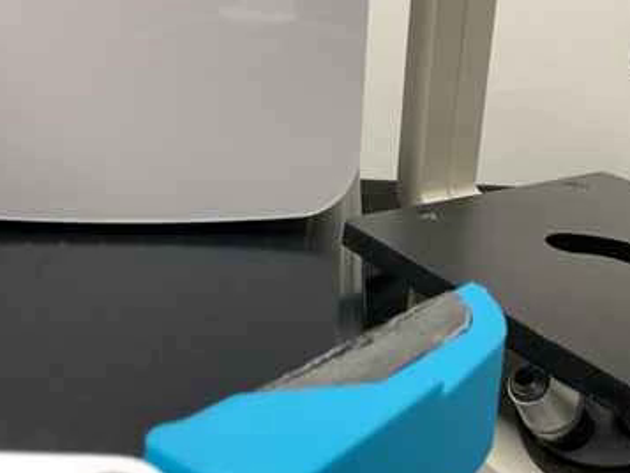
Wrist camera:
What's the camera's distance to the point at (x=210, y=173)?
Around 15.6 in.
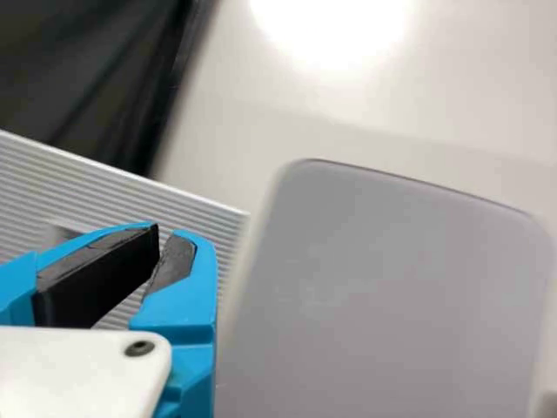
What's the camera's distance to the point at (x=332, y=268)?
Around 14.3 in.
